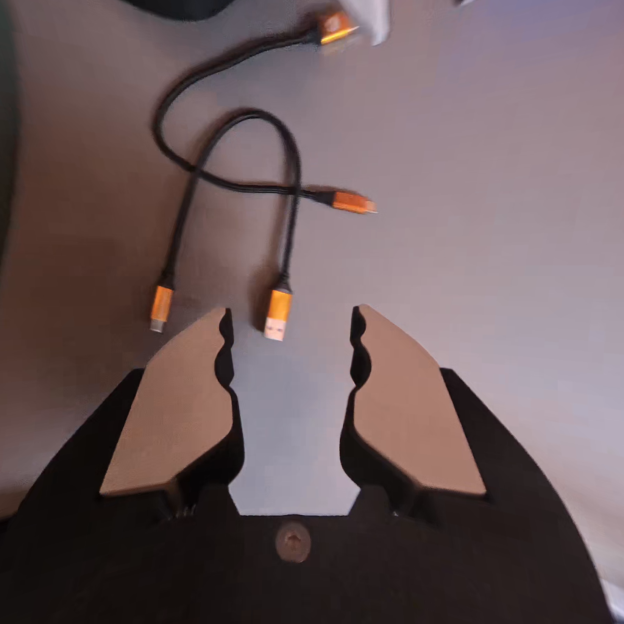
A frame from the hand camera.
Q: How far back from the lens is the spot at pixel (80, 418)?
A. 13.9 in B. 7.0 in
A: B.
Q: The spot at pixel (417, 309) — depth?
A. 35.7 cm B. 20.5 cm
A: B.
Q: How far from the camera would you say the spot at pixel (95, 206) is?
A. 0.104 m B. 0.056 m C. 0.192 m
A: C.
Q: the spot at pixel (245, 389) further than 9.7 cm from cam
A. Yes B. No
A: A.
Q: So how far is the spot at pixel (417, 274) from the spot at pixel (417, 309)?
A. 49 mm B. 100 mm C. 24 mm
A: C.
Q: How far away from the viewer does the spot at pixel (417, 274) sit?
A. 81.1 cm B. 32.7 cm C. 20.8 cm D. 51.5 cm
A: C.
